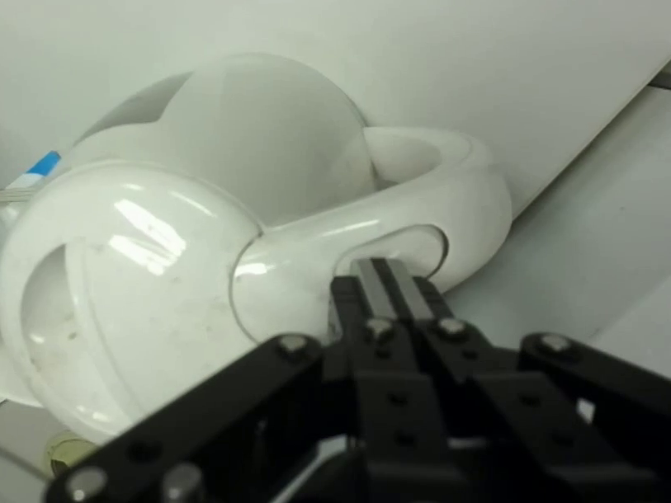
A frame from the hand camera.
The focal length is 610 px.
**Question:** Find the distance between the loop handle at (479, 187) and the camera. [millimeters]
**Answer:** Around 195 millimeters.

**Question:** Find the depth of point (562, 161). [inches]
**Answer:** The depth is 15.6 inches.

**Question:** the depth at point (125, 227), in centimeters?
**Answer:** I'd say 17.8 centimeters.

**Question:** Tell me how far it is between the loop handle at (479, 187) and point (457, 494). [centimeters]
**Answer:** Looks like 12.9 centimeters.

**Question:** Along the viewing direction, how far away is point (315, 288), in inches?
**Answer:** It's 7.0 inches away.

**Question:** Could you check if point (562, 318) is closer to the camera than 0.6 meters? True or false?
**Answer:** True.

